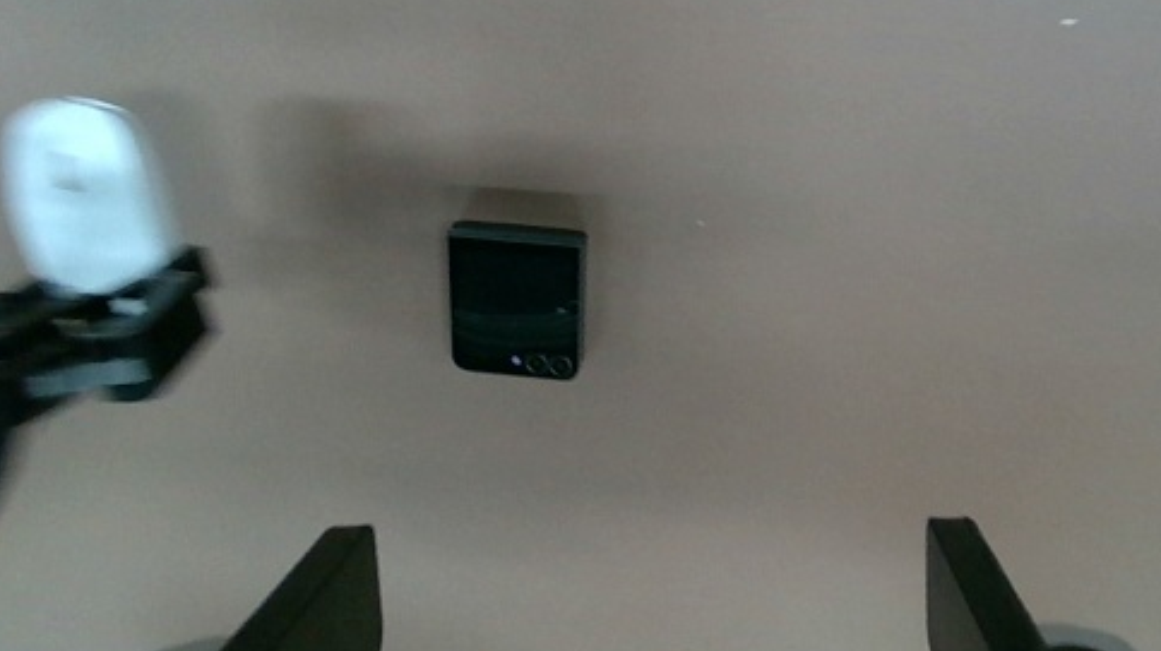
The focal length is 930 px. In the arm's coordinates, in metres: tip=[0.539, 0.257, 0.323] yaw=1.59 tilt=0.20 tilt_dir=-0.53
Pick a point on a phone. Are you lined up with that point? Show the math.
Phone: pixel (520, 299)
Spot straight below the gripper: (752, 141)
Gap right in the image ≈ -0.121 m
Gap up in the image ≈ -0.082 m
Image right, in the arm's axes = (cos(yaw), sin(yaw)) = (cos(1.59), sin(1.59)) = (-0.019, 1.000)
Image up, in the arm's axes = (-sin(yaw), cos(yaw)) = (-1.000, -0.019)
Move = gap right × image right + gap up × image up = -0.121 × (-0.019, 1.000) + (-0.082) × (-1.000, -0.019) = (0.084, -0.119) m
Goal = tip + move = (0.539, 0.257) + (0.084, -0.119) = (0.623, 0.138) m
Length of the move = √(0.084² + (-0.119)²) = 0.146 m
Lined up (within 0.02 m)? 0.146 ≥ 0.02, so no
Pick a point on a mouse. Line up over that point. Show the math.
Mouse: pixel (82, 183)
Spot straight below the gripper: (752, 141)
Gap right in the image ≈ -0.283 m
Gap up in the image ≈ 0.001 m
Image right, in the arm's axes = (cos(yaw), sin(yaw)) = (cos(1.59), sin(1.59)) = (-0.019, 1.000)
Image up, in the arm's axes = (-sin(yaw), cos(yaw)) = (-1.000, -0.019)
Move = gap right × image right + gap up × image up = -0.283 × (-0.019, 1.000) + 0.001 × (-1.000, -0.019) = (0.004, -0.283) m
Goal = tip + move = (0.539, 0.257) + (0.004, -0.283) = (0.543, -0.026) m
Length of the move = √(0.004² + (-0.283)²) = 0.283 m
Lined up before the move (within 0.02 m)? 0.283 ≥ 0.02, so no
